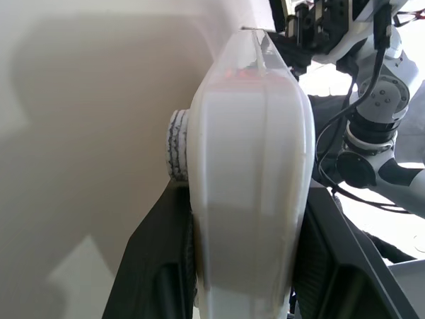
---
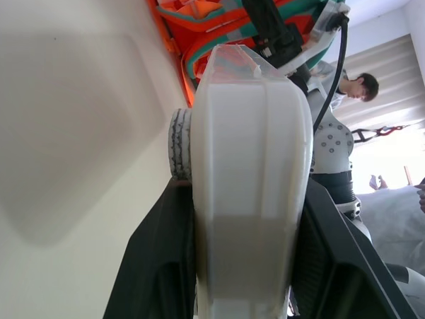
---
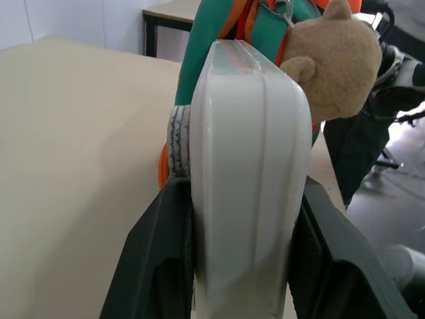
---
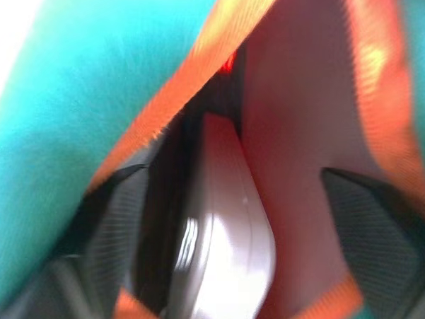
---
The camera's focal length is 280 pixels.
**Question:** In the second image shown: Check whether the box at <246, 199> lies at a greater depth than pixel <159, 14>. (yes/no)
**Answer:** No

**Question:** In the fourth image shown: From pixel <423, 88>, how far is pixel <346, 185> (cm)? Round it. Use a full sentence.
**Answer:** The direct distance between pixel <423, 88> and pixel <346, 185> works out to 3 cm.

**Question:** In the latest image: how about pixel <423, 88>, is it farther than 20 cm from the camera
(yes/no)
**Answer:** No

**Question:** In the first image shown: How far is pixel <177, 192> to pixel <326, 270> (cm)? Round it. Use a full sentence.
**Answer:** The actual distance between pixel <177, 192> and pixel <326, 270> is close to 4 cm.

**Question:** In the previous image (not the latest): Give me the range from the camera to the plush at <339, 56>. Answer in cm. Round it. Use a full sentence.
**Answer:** Relative to the camera, the plush at <339, 56> sits at a depth of 18 cm.

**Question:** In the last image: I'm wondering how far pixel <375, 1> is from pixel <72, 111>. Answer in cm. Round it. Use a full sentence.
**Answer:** Measured in 3D, the distance from pixel <72, 111> to pixel <375, 1> is 8 cm.

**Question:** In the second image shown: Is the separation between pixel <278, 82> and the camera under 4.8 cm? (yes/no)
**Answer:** No

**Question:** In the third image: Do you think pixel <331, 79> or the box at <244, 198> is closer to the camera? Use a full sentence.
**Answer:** The nearer to the camera, of pixel <331, 79> and the box at <244, 198>, is the box at <244, 198>.

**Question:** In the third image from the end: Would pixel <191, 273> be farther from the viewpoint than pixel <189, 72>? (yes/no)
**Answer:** No

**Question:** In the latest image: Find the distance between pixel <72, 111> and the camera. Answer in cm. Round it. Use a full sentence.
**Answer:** From the lens, pixel <72, 111> is about 6 cm away.

